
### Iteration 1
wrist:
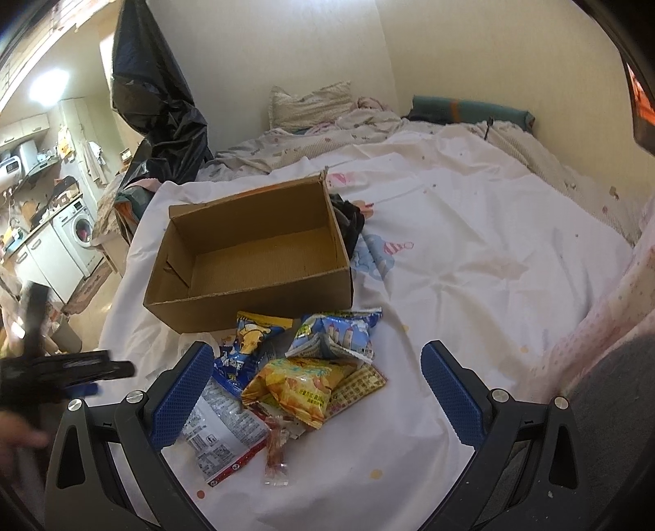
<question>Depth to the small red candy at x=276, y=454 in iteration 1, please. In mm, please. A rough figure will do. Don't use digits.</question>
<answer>One hundred eighty-seven millimetres</answer>

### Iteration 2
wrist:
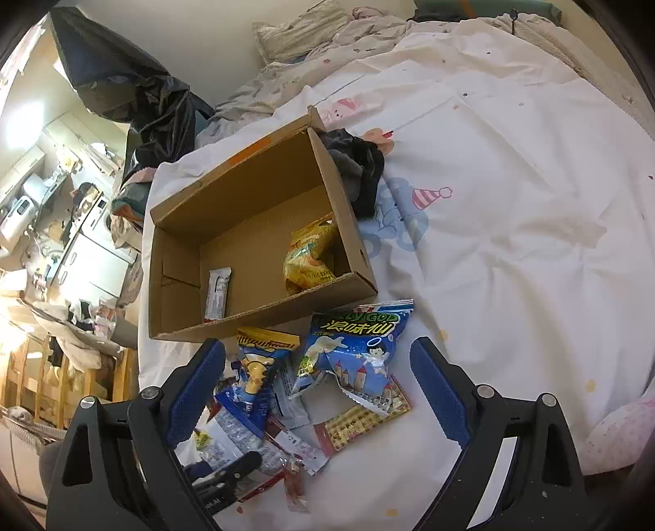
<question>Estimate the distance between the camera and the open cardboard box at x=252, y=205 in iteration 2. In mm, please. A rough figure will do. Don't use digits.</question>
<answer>Three hundred fifty-seven millimetres</answer>
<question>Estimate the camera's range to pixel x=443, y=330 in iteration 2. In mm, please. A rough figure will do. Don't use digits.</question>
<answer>Two hundred millimetres</answer>

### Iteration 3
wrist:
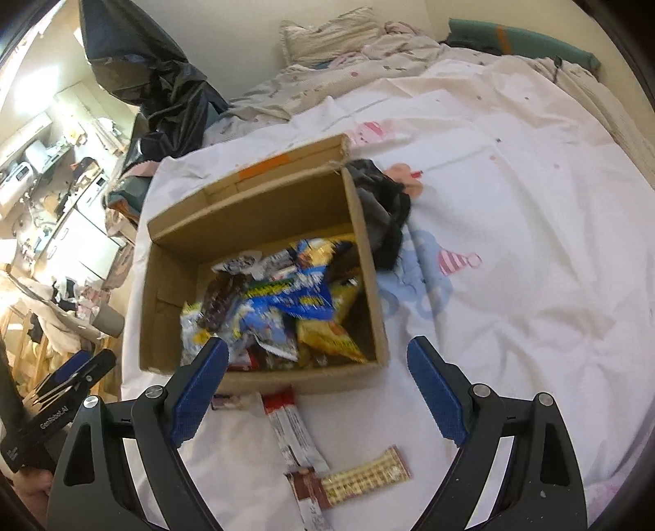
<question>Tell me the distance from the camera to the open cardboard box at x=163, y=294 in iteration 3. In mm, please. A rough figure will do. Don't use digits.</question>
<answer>Three hundred six millimetres</answer>
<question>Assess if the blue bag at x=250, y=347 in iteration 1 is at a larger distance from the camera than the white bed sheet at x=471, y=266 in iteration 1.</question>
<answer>No</answer>
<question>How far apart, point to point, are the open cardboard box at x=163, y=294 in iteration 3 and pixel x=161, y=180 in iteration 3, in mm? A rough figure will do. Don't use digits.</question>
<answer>Four hundred nine millimetres</answer>
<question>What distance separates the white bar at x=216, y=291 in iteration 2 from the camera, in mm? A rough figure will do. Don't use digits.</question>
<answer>Three hundred fifty-four millimetres</answer>
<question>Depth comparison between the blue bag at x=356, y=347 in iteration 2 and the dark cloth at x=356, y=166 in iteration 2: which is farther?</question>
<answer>The dark cloth</answer>
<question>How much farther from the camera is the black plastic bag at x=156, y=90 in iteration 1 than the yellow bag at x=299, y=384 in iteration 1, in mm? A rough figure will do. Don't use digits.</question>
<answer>Five hundred eighty-three millimetres</answer>
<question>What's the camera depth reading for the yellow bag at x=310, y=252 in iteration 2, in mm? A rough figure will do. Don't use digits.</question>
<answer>Two hundred forty-four millimetres</answer>
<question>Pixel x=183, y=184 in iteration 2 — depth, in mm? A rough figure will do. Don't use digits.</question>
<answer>Six hundred ten millimetres</answer>
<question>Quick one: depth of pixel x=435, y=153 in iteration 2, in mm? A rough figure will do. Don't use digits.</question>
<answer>Two hundred ninety-one millimetres</answer>
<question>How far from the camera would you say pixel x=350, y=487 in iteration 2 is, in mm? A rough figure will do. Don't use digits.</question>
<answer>One hundred sixty-five millimetres</answer>
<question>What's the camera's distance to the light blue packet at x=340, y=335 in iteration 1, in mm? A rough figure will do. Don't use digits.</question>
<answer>Two hundred forty-eight millimetres</answer>
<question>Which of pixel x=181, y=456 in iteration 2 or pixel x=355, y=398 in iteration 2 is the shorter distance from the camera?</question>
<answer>Pixel x=355, y=398 in iteration 2</answer>
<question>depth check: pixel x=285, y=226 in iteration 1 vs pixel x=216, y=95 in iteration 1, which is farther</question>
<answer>Pixel x=216, y=95 in iteration 1</answer>
